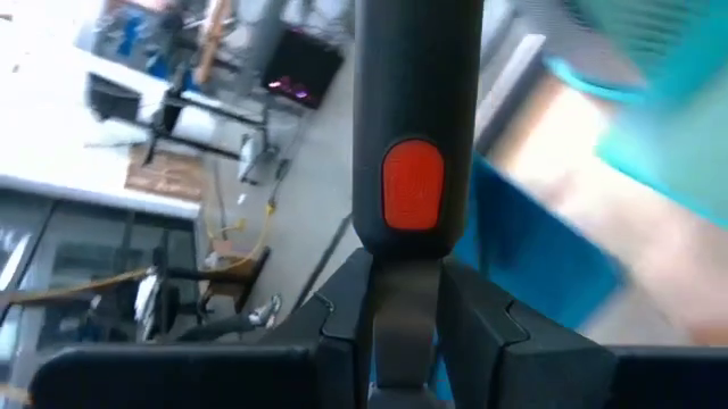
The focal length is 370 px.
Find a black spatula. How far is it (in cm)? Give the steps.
Pixel: (412, 170)
Endpoints: (355, 126), (471, 131)
Size in the image = √((471 − 355)² + (131 − 126)²) = 116 px
Real size ≈ 2.4 cm
Depth = focal length × real size ÷ size in the image = 370 × 2.4 ÷ 116 = 7.7 cm
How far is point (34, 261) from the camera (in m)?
3.983
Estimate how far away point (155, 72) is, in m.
2.931
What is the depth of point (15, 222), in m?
4.068
